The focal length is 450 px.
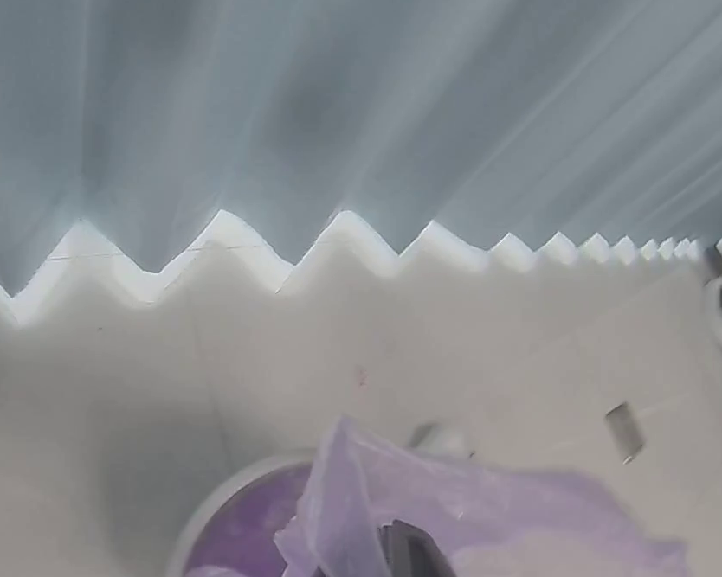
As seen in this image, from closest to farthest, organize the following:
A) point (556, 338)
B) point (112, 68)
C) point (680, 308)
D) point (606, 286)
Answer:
point (112, 68)
point (556, 338)
point (606, 286)
point (680, 308)

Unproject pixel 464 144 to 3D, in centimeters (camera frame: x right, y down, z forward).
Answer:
(14.6, -20.5, 61.1)

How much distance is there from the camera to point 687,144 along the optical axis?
0.81m

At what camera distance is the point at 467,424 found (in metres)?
0.70

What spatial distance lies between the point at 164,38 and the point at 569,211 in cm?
84.3

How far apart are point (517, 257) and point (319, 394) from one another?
62.1cm

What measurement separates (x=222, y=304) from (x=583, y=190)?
0.72 meters

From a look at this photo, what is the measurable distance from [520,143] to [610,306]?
0.65 metres

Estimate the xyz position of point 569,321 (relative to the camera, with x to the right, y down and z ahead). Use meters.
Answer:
(0.486, 0.075, 0.981)

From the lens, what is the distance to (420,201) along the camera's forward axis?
708 mm

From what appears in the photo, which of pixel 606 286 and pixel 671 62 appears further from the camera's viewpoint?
pixel 606 286

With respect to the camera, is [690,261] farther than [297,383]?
Yes

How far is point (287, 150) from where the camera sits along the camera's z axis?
534 mm

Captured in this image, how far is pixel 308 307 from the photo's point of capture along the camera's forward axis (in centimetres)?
68.5

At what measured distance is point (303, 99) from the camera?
0.48m

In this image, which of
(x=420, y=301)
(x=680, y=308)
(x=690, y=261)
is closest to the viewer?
(x=420, y=301)

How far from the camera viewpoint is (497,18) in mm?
481

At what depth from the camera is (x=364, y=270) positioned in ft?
2.55

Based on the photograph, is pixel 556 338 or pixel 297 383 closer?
pixel 297 383

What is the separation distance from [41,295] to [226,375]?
0.878ft

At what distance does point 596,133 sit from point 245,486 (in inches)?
27.35

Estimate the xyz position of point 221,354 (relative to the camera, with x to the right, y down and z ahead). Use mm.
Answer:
(-188, 88, 582)

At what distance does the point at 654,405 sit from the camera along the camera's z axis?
0.99 metres
